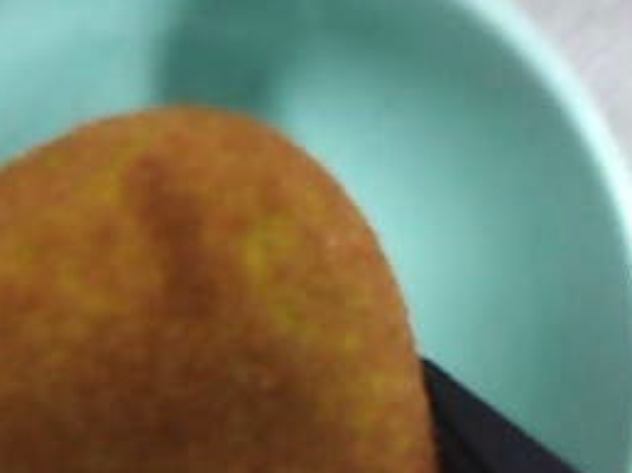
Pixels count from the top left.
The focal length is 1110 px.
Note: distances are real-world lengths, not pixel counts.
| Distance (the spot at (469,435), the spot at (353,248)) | 2 cm |
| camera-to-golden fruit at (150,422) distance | 9 cm |
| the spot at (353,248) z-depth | 10 cm |
